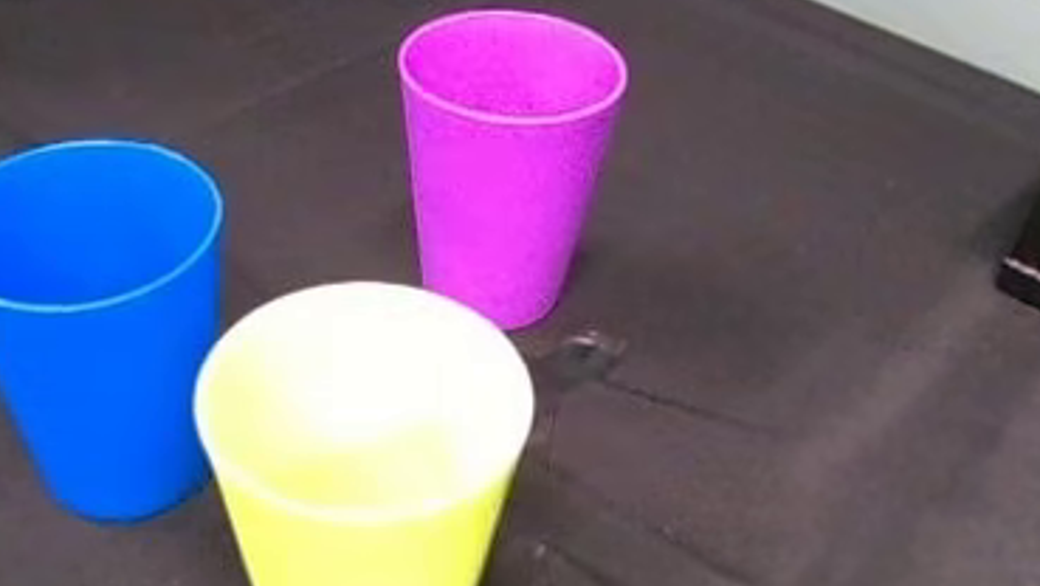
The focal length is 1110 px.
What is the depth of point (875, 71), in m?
0.487
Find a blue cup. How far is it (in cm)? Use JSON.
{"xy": [80, 249], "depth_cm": 28.6}
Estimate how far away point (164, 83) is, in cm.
45.4
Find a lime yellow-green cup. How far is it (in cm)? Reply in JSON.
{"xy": [362, 404], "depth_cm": 24.8}
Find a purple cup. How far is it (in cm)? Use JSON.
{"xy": [514, 94], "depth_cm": 35.1}
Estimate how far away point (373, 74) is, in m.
0.467
